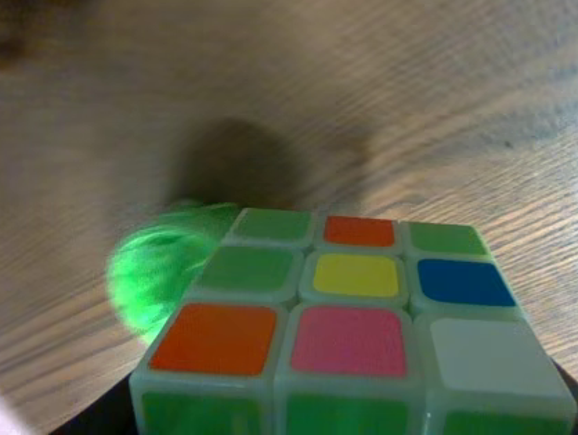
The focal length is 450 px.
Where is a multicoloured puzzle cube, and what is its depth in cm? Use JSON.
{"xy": [291, 352], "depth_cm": 6.2}
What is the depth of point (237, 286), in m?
0.077
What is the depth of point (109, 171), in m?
0.166
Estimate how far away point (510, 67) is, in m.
0.127
